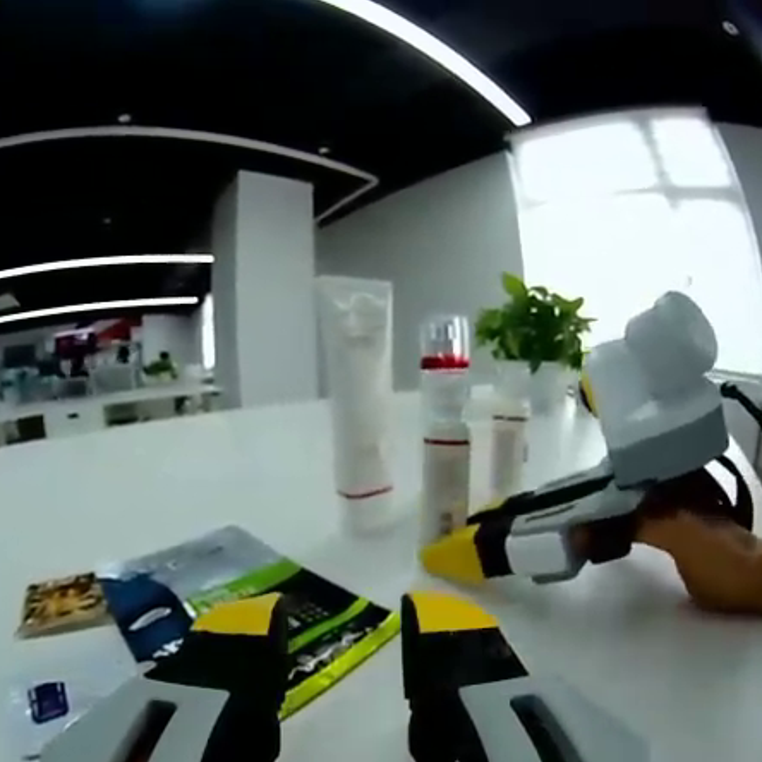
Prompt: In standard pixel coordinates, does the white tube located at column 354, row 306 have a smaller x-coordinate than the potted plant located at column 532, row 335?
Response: yes

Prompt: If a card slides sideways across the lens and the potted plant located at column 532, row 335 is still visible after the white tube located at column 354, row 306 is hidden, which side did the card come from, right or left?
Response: left

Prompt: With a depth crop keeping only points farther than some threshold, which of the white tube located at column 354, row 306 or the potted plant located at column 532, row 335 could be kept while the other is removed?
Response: the potted plant

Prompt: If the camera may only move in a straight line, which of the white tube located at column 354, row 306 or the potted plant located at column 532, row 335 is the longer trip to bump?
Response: the potted plant

